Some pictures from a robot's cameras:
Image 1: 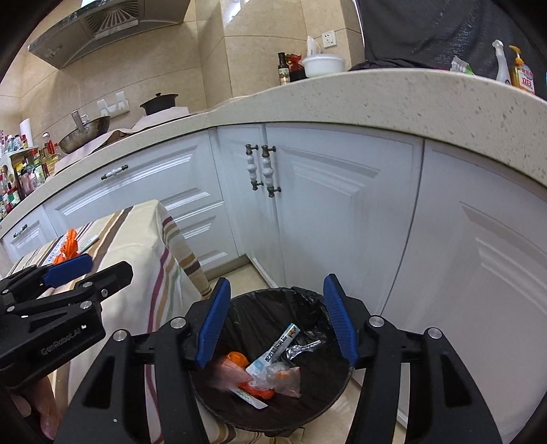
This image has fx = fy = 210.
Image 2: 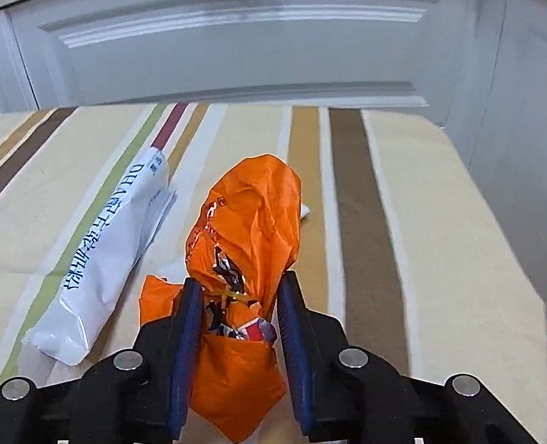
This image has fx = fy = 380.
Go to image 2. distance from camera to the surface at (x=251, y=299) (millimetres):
111
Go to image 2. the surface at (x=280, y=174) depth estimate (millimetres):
127
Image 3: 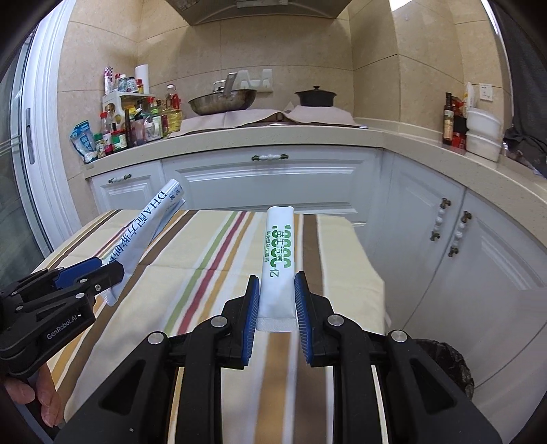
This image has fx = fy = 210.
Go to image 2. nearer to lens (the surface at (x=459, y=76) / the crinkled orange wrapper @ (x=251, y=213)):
crinkled orange wrapper @ (x=251, y=213)
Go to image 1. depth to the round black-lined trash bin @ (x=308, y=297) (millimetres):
360
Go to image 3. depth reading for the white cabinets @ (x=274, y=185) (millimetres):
709
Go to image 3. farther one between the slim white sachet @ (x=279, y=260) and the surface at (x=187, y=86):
surface at (x=187, y=86)
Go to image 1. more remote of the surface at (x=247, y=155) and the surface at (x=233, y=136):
surface at (x=233, y=136)
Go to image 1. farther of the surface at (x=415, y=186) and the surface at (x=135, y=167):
surface at (x=135, y=167)
